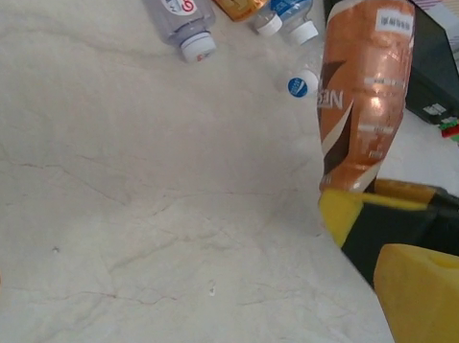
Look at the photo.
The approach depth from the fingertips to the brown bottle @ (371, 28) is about 0.17 metres.
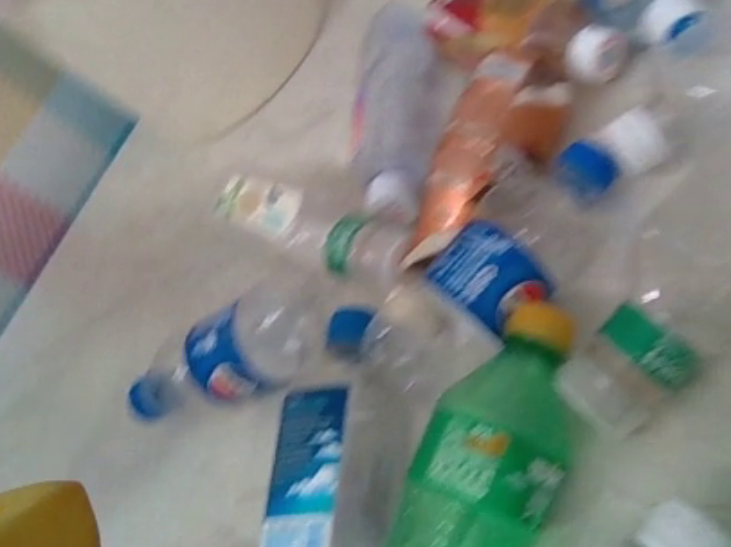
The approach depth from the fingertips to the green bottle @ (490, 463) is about 0.14 metres.
